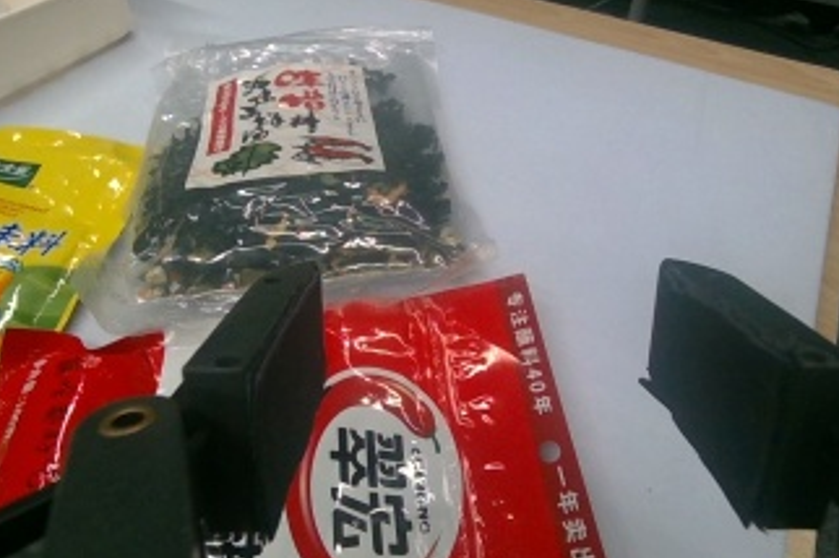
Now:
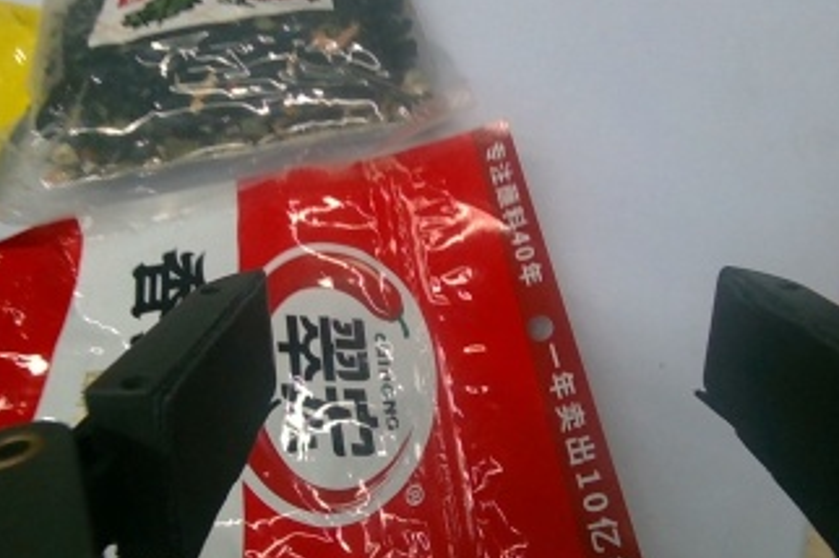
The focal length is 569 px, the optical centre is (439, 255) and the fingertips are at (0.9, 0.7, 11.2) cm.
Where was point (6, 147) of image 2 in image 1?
[106, 265]
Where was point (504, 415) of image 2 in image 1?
[518, 526]
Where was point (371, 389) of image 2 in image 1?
[407, 497]
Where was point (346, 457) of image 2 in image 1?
[383, 555]
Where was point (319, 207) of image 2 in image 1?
[368, 336]
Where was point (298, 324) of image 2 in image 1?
[348, 436]
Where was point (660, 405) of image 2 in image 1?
[648, 524]
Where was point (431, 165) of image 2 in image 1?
[461, 306]
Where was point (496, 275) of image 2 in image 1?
[513, 403]
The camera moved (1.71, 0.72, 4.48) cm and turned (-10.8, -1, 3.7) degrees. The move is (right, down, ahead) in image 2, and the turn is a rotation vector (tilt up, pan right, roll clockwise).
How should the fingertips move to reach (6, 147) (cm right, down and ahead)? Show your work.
Match in image 1: (106, 265)
Lens distortion: small
With the camera's turn undone = (106, 265) rotated by (10.8, 1, -3.7) degrees = (114, 179)
Parallax in x = 114 - 6 = 108 px
Pixels from centre = 114 - 439 = -325 px
Depth = (focal length × move right - pixels from centre × move ahead) / parallax = (569 × 1.71 - (-325) × 4.48) / 108 = (972.99 - (-1456)) / 108 = 2428.99 / 108 = 22.5 cm
Right of the camera ≈ -17.3 cm
Down from the camera ≈ -4.3 cm
Offset = (right, down, depth) - fingertips = (-17.3, -4.3, 22.5) - (0.9, 0.7, 11.2) = (-18.2, -5.0, 11.3) cm
Would closing now pinch that exact spot? no
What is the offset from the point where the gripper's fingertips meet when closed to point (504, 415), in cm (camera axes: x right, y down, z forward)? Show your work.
Match in image 1: (518, 526)
Lens distortion: small
With the camera's turn undone = (518, 526) rotated by (10.8, 1, -3.7) degrees = (536, 399)
Parallax in x = 536 - 504 = 32 px
Pixels from centre = 536 - 439 = 97 px
Depth = (focal length × move right - pixels from centre × move ahead) / parallax = (569 × 1.71 - 97 × 4.48) / 32 = (972.99 - 434.56) / 32 = 538.43 / 32 = 16.8 cm
Right of the camera = (x - centre x) × depth / focal length = (504 - 439) × 16.8 / 569 = 1.9 cm
Down from the camera = (y - centre y) × depth / focal length = (415 - 255) × 16.8 / 569 = 4.7 cm
Offset = (right, down, depth) - fingertips = (1.9, 4.7, 16.8) - (0.9, 0.7, 11.2) = (1.0, 4.0, 5.6) cm
Would closing now pinch that exact spot? no
